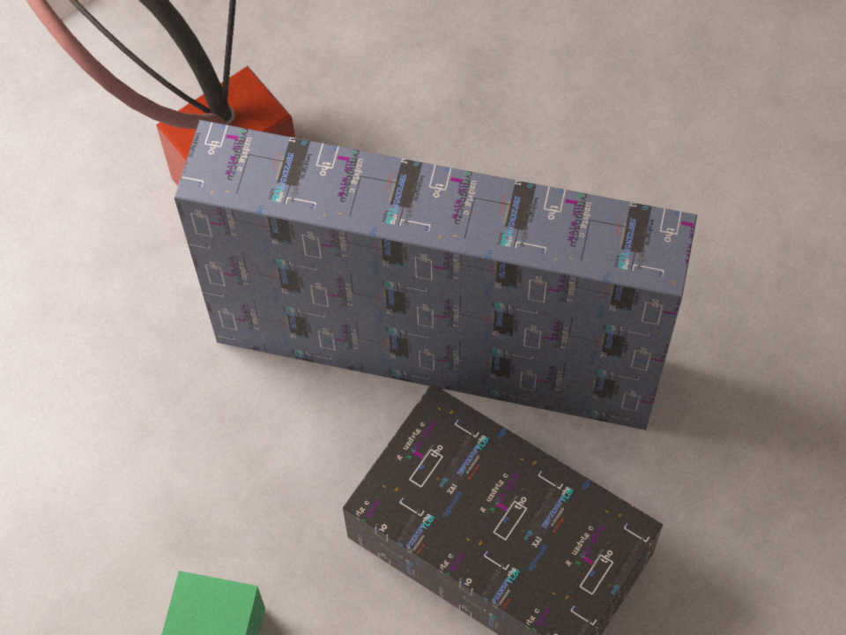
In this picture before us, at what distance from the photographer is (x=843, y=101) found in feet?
4.209

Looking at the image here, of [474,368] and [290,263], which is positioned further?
[474,368]

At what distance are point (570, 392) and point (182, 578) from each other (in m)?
0.275

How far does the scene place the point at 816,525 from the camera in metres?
1.149

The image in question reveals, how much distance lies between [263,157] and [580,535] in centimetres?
30.0

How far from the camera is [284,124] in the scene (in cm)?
119.7

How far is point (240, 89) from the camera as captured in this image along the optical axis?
1203 mm

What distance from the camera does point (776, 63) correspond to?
129.8cm

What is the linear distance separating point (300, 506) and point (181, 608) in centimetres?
11.7

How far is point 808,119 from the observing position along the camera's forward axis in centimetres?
127.7

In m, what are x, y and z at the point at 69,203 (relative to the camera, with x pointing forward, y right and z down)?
(1.258, -0.251, -0.081)

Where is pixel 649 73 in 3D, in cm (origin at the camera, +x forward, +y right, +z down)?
(129.6, 16.6, -17.8)

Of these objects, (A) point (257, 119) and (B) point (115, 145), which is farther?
(B) point (115, 145)

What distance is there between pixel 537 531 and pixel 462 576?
0.178 feet

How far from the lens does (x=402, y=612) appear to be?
3.704ft

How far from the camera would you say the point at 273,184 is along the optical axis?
3.363ft

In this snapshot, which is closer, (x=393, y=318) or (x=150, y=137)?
(x=393, y=318)

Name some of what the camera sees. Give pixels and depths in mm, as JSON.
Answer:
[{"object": "box", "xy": [498, 524], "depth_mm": 1088}]
